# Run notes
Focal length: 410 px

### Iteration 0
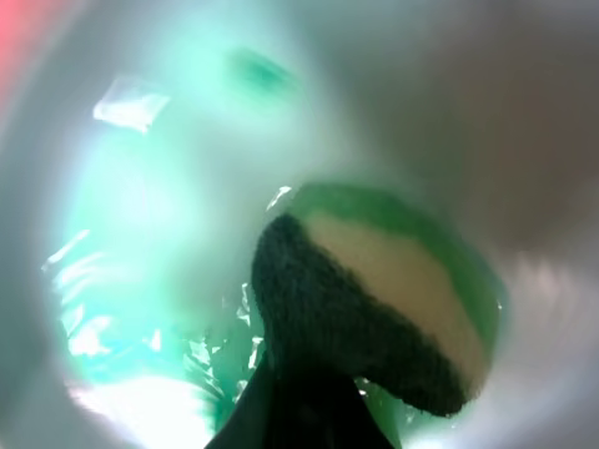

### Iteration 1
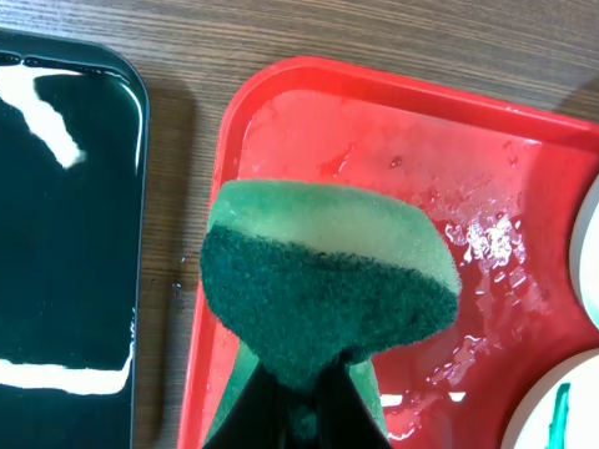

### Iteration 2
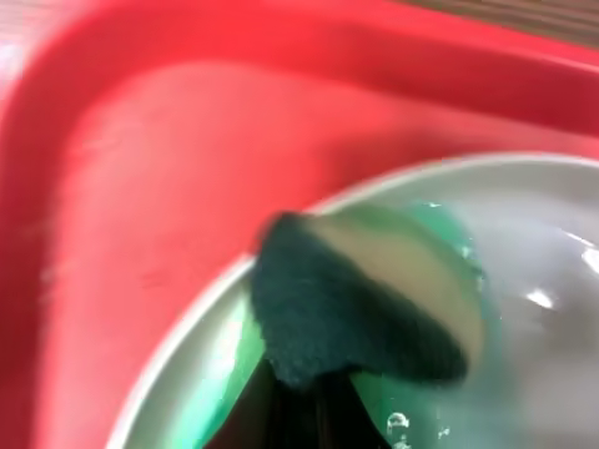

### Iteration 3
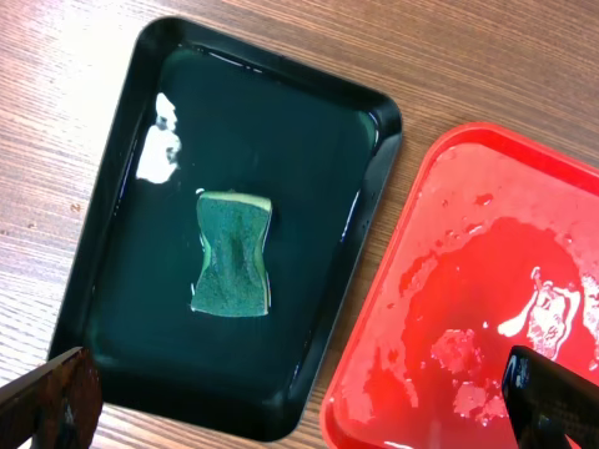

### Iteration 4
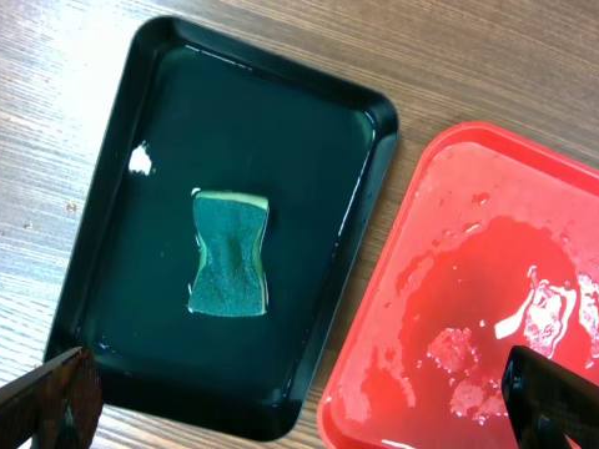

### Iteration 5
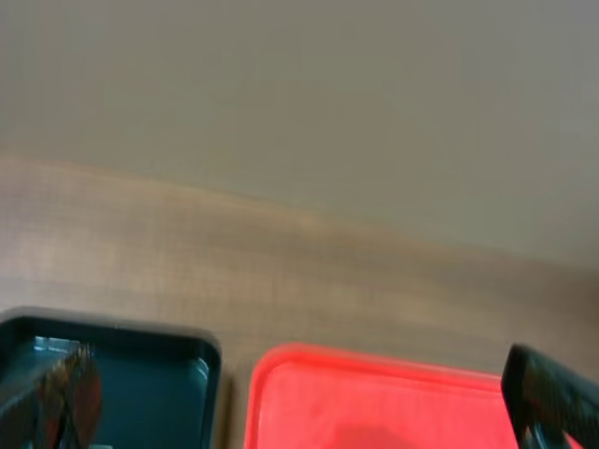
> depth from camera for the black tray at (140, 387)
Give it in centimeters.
34.7
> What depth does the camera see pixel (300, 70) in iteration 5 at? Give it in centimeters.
47.9
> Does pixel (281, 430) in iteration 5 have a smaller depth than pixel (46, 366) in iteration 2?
No
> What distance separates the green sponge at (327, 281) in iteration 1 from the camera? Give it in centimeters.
7.3
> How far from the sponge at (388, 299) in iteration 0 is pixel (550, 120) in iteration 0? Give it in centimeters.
5.0
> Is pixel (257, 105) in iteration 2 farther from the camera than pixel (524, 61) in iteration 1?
No
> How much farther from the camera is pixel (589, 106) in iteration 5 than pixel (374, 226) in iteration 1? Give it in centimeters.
44.0
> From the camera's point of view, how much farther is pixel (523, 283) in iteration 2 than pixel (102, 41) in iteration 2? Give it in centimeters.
2.3
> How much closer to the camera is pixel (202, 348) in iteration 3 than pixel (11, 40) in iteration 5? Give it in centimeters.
12.3
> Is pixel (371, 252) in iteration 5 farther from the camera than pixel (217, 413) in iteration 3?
Yes
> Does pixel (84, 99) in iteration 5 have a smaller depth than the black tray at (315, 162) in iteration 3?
No
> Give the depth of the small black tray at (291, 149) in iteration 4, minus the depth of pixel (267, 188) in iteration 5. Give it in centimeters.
-27.1
